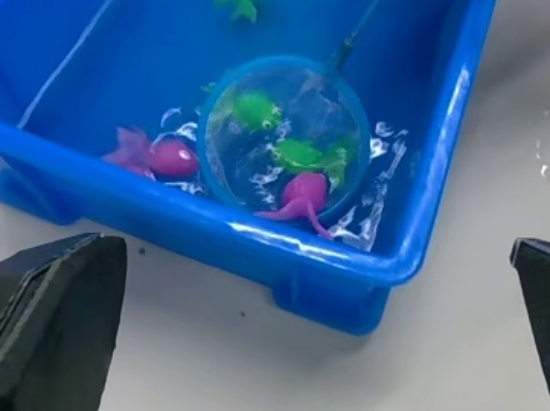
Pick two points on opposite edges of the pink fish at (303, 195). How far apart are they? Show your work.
True size ≈ 1.9 cm
Edges: (296, 217), (311, 173)
Apparent size = √((311 - 296)² + (217 - 173)²) = 46 px
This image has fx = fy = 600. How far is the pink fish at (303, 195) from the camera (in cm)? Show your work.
Distance from the camera = focal length · true size / apparent size = 600 · 1.9 / 46 = 24.8 cm
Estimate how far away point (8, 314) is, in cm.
6.5
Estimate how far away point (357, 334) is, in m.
0.237
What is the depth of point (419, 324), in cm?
24.8
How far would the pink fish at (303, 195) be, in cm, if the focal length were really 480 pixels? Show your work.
Distance from the camera = focal length · true size / apparent size = 480 · 1.9 / 46 = 19.8 cm
